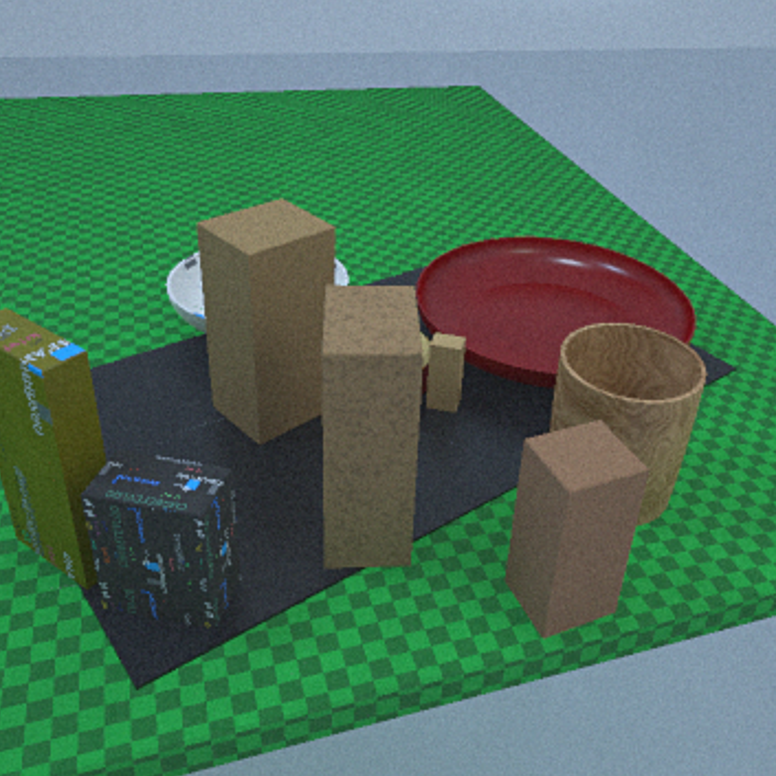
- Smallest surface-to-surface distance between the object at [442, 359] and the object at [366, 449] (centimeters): 9.0 centimetres
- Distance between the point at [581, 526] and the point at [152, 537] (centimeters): 22.6 centimetres
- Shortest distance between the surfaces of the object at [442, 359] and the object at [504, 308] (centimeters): 2.0 centimetres
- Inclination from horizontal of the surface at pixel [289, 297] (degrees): 90 deg
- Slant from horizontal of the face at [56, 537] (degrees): 90 deg
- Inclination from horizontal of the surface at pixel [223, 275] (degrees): 90 deg
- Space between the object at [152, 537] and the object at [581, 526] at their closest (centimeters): 15.9 centimetres
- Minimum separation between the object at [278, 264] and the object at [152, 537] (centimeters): 12.0 centimetres
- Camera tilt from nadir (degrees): 55 deg
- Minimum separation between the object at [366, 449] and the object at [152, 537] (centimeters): 4.9 centimetres
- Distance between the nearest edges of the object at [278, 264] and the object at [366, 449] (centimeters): 6.5 centimetres
